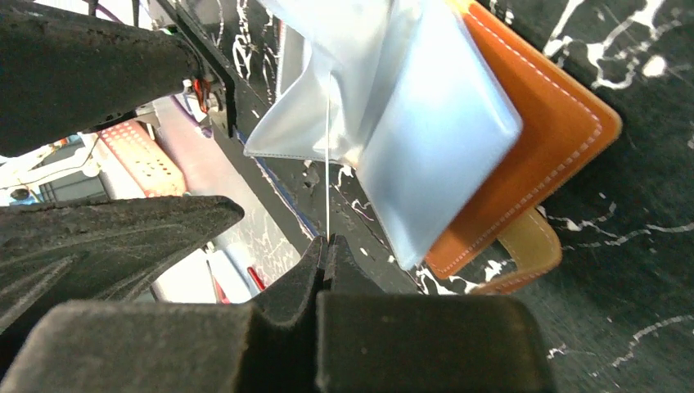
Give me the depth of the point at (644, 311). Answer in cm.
11.0 cm
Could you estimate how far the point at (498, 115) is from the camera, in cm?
9.6 cm
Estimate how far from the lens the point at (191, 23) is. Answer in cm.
32.9 cm
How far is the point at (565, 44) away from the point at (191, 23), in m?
0.333 m
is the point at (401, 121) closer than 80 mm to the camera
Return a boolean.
False
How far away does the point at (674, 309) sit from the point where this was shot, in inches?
4.1 in
